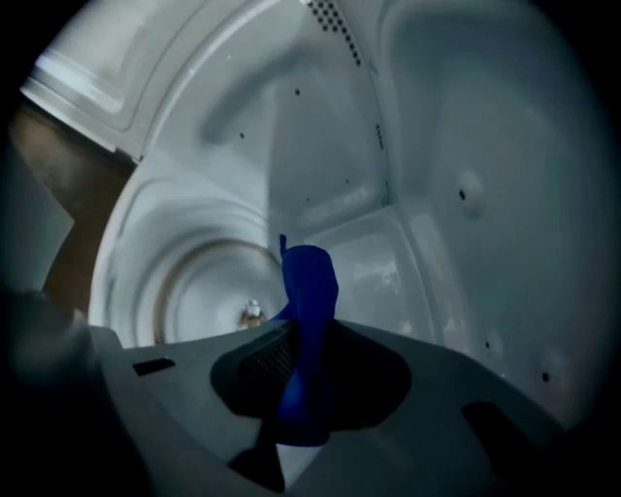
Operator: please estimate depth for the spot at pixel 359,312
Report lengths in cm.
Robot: 22.9 centimetres
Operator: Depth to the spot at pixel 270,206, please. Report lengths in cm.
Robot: 19.6 centimetres
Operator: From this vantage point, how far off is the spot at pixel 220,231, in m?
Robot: 0.130 metres
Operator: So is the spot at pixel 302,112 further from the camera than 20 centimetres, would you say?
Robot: no
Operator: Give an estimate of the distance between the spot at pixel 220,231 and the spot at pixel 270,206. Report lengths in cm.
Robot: 8.4 centimetres
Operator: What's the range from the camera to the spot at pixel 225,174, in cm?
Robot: 13.5 centimetres
